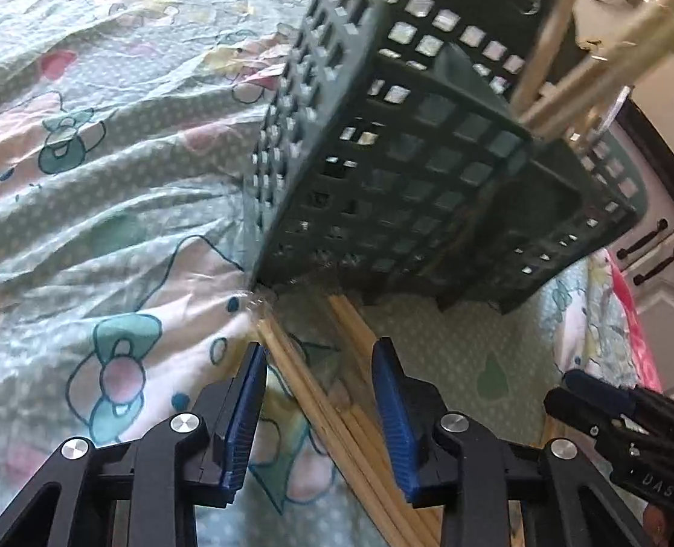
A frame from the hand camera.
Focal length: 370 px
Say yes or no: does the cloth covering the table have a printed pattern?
Yes, it does.
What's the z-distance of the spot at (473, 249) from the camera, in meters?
0.161 m
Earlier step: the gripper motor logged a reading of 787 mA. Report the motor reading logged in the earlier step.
The gripper motor reading logged earlier was 787 mA.
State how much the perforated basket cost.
Can't tell from the photo.
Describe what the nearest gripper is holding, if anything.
The gripper's jaws are open around some thin wooden sticks, but it doesn't appear to be holding anything.
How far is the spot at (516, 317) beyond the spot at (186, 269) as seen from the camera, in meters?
0.088 m
